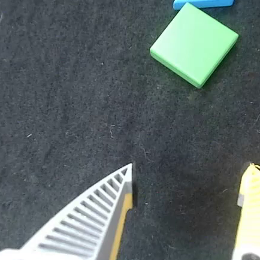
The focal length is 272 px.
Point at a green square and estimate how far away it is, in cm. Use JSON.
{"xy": [195, 44], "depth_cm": 15.1}
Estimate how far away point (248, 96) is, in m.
0.150
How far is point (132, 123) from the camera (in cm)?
15.5
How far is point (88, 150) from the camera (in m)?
0.156
